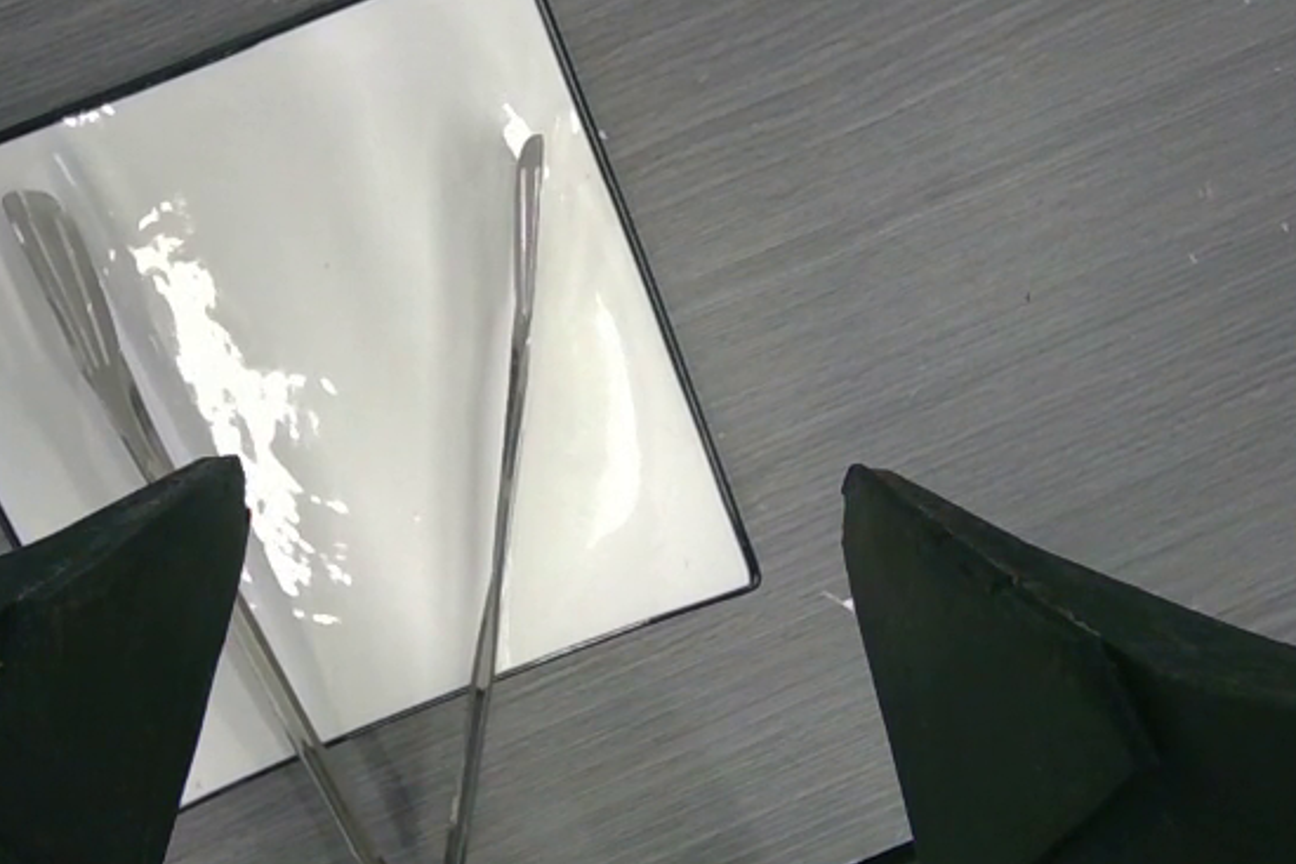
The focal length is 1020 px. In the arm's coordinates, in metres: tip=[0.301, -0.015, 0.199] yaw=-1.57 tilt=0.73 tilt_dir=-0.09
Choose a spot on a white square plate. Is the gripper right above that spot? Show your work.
White square plate: at (340, 142)
Spot straight below the gripper: (505, 338)
Offset right in the picture ~ -0.049 m
Offset up in the picture ~ 0.059 m
Picture right, in the arm's axes = (cos(yaw), sin(yaw)) = (cos(-1.57), sin(-1.57)) = (0.001, -1.000)
Picture up, in the arm's axes = (-sin(yaw), cos(yaw)) = (1.000, 0.001)
Move = offset right * picture right + offset up * picture up = -0.049 * (0.001, -1.000) + 0.059 * (1.000, 0.001) = (0.059, 0.049) m
Goal = tip + move = (0.301, -0.015) + (0.059, 0.049) = (0.360, 0.034) m
Length of the move = sqrt(0.059**2 + 0.049**2) = 0.077 m
Lined up (within 0.02 m)? 0.077 >= 0.02, so no
